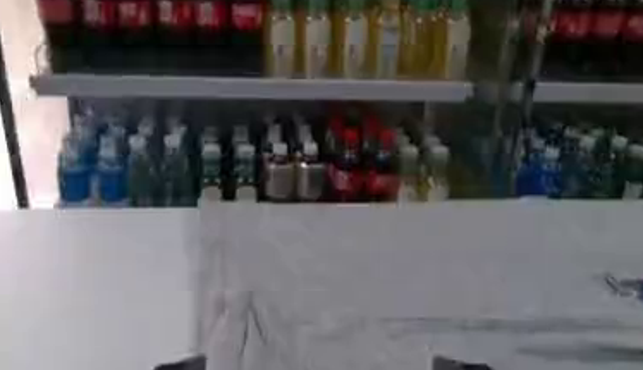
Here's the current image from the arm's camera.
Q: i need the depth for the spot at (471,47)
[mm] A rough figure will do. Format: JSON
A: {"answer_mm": 1237}
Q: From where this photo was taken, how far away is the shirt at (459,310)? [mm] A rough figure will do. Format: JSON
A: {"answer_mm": 334}
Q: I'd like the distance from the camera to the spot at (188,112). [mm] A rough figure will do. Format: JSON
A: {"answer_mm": 1370}
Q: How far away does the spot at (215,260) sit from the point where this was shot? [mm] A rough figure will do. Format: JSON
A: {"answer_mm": 367}
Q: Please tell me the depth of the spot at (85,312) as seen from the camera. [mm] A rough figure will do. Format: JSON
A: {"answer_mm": 304}
